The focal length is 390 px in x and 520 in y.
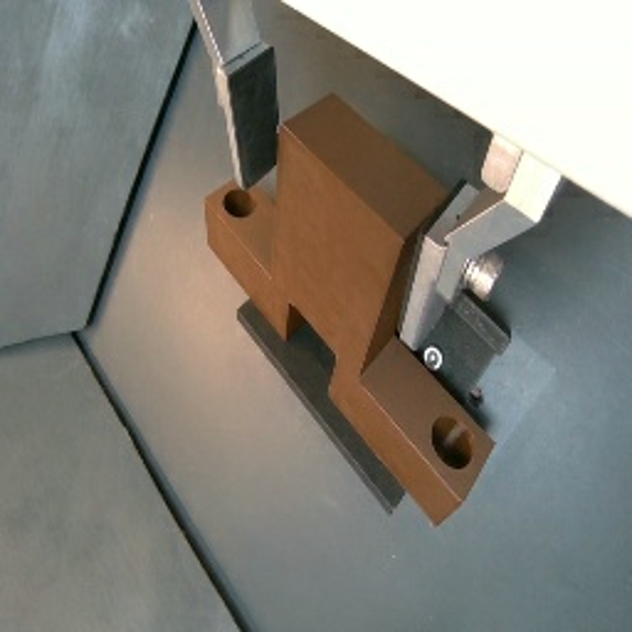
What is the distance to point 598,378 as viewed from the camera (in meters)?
0.18

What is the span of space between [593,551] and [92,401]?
360mm

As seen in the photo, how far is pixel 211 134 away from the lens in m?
0.28

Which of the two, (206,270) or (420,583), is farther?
(206,270)

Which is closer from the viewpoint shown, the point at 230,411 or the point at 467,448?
the point at 467,448

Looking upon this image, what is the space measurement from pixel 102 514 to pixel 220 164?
0.728ft

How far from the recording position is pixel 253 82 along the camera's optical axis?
0.14 metres

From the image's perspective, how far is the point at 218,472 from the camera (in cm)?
28.8

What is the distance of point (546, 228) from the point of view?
0.19 meters

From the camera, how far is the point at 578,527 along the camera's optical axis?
184 mm

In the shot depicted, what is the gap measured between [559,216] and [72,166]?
0.33 meters

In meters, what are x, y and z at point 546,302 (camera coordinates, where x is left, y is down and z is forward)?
(-0.117, -0.005, 0.188)

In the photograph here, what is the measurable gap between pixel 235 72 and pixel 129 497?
268 mm

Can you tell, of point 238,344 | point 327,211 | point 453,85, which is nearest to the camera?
point 453,85

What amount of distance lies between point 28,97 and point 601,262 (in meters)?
0.37

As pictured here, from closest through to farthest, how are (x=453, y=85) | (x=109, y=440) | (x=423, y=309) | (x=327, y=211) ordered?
(x=453, y=85) → (x=423, y=309) → (x=327, y=211) → (x=109, y=440)

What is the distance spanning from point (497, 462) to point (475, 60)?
0.578 ft

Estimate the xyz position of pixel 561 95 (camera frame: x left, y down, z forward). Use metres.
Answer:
(-0.040, -0.026, 0.060)

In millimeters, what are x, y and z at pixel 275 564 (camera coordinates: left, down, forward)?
(23, 130, 266)

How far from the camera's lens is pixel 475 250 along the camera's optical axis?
0.10 m

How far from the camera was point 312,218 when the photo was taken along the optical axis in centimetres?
15.8

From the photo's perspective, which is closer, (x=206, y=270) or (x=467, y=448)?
(x=467, y=448)

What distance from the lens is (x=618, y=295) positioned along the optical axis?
0.17m
